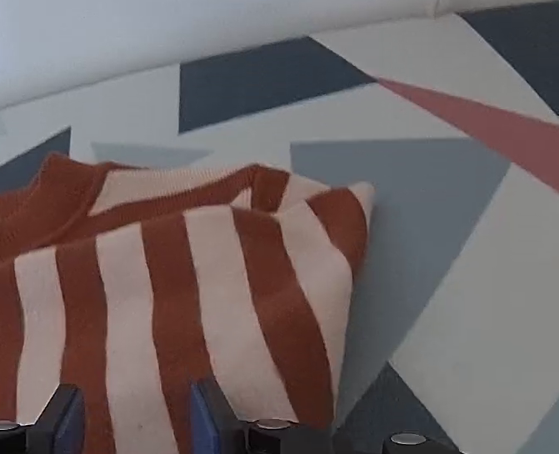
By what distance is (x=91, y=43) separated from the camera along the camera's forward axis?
14.29 inches

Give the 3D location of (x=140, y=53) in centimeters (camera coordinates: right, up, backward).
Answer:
(-8.4, 10.9, -37.3)

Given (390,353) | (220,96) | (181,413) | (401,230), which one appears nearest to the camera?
(181,413)

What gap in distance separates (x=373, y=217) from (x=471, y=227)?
0.041m

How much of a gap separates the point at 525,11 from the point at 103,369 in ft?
1.110

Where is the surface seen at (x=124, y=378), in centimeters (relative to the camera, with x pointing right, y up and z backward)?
(-5.0, -5.0, -19.5)

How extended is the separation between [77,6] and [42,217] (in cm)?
15.0

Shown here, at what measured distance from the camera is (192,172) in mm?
281

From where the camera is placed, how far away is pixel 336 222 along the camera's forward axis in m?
0.242

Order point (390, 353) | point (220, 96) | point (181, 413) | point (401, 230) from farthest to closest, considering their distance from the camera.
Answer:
point (220, 96), point (401, 230), point (390, 353), point (181, 413)

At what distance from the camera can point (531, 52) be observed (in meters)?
0.335

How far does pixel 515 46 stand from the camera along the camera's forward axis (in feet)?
1.121

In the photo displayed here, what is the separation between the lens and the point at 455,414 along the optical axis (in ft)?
0.625

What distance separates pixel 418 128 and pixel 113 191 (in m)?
0.148

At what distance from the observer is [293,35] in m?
0.384

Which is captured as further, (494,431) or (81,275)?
(81,275)

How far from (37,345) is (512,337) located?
0.172 meters

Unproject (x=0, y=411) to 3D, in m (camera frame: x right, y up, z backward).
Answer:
(-0.096, -0.065, -0.196)

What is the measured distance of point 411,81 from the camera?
325 millimetres

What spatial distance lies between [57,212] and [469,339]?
0.184m

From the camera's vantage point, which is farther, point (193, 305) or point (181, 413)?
point (193, 305)

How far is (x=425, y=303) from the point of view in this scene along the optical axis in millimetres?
224

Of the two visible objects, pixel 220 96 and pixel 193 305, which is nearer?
pixel 193 305
